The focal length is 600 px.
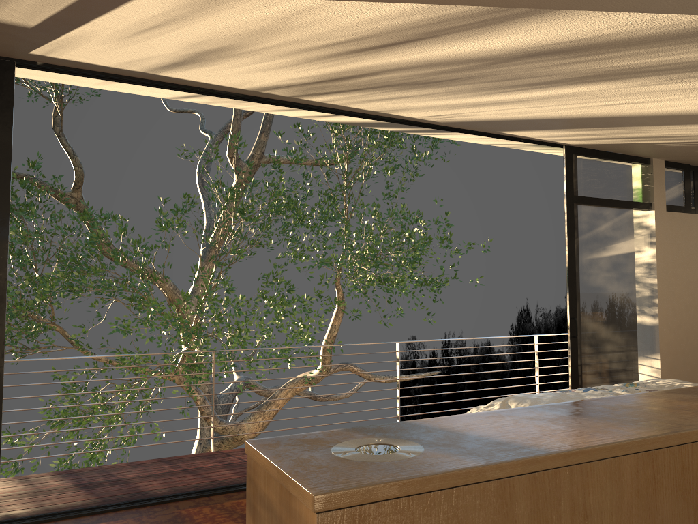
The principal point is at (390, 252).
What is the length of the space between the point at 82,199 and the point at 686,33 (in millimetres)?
10834

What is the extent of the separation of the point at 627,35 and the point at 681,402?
140cm

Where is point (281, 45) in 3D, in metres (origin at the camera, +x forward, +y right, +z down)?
(2.61, -0.47, -0.90)

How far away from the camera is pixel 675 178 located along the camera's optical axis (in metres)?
5.87

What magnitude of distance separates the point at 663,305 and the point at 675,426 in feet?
16.4

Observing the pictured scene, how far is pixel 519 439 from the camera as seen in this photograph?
969mm

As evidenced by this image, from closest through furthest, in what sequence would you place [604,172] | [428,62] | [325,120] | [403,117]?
1. [428,62]
2. [403,117]
3. [325,120]
4. [604,172]

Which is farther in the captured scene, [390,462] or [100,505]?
[100,505]

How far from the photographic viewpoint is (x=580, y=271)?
204 inches

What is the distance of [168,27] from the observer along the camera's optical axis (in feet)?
8.06

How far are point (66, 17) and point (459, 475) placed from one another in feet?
8.10

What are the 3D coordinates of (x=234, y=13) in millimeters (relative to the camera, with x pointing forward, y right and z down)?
(2205, -571, -877)

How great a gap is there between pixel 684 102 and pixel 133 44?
2752 mm

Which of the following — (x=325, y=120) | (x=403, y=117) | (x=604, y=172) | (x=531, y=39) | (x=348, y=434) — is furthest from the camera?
(x=604, y=172)

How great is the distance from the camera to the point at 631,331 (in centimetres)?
545

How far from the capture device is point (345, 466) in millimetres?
820

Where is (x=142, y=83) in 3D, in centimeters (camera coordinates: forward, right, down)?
(365, -151, -103)

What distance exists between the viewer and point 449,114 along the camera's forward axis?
4.09 metres

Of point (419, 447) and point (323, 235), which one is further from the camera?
point (323, 235)

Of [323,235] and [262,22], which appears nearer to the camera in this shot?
[262,22]

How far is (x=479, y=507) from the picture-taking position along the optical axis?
2.65 ft

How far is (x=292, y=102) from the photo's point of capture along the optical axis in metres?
4.02

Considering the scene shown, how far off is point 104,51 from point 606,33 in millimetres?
2334
